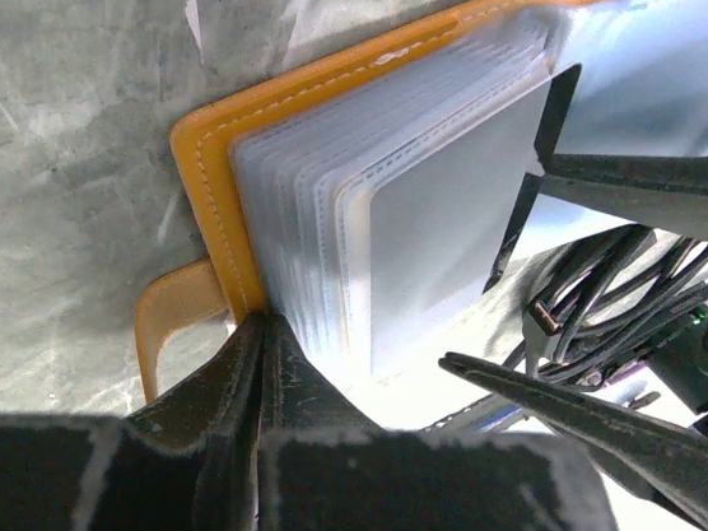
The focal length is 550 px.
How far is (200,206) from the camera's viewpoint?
0.338 ft

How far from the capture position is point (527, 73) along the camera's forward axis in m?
0.108

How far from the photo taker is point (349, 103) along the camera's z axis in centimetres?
10.1

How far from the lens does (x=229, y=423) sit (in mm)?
75

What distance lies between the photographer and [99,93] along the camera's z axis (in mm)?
80

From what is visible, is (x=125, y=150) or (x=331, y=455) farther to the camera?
(x=125, y=150)

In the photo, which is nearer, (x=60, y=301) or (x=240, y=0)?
(x=240, y=0)

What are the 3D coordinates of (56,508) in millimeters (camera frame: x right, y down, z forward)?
(-17, 14, 29)

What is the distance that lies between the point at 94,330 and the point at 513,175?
10.3 centimetres

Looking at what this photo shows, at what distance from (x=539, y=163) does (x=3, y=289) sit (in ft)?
0.395

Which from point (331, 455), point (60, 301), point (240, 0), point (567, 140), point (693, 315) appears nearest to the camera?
point (331, 455)

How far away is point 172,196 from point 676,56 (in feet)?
0.389

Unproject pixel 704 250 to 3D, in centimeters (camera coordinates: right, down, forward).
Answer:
(19.3, -0.9, 32.8)

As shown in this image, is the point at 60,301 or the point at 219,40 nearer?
the point at 219,40

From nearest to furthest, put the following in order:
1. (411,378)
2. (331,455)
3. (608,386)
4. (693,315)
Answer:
(331,455), (411,378), (693,315), (608,386)

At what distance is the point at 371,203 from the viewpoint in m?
0.095

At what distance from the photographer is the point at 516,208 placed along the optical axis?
14.6 centimetres

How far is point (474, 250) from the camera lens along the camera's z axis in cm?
14.4

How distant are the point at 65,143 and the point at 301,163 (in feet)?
0.126

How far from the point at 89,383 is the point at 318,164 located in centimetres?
8.9

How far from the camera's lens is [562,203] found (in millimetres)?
163

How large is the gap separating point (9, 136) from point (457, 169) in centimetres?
7.9

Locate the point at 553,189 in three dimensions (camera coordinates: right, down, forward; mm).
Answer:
(50, -20, 147)
